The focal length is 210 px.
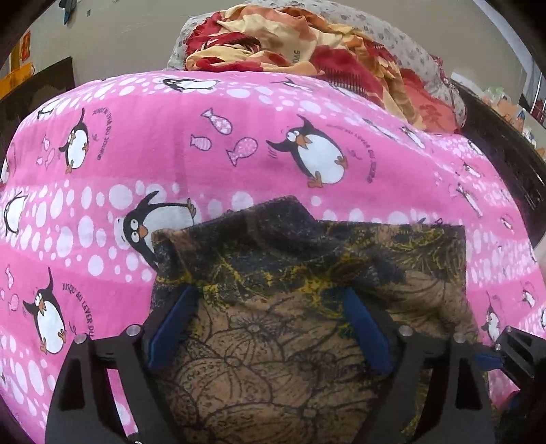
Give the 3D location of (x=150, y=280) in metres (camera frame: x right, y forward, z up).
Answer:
(-0.070, 0.106, -0.030)

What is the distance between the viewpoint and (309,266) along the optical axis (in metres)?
0.10

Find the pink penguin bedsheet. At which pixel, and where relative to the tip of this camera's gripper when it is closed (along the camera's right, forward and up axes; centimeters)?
(171,154), offset (-6.2, -1.5, 8.2)

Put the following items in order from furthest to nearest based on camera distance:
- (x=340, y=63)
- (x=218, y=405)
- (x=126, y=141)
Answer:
(x=340, y=63) > (x=126, y=141) > (x=218, y=405)

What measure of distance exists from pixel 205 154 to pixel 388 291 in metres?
0.13

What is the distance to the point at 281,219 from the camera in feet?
0.33

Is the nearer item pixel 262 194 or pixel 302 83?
pixel 262 194

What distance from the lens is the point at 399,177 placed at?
0.14 m

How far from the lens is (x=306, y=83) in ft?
0.74

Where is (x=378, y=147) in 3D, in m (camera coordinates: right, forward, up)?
(0.085, 0.140, 0.064)

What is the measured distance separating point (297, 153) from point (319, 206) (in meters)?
0.04

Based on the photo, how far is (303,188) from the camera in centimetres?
12.7

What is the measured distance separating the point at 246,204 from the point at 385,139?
13.4 cm

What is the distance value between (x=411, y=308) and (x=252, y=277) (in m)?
0.09

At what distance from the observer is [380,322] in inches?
2.86

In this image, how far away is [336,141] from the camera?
0.14 m

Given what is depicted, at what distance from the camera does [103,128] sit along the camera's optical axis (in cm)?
10.7

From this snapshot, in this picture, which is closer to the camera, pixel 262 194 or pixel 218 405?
pixel 218 405
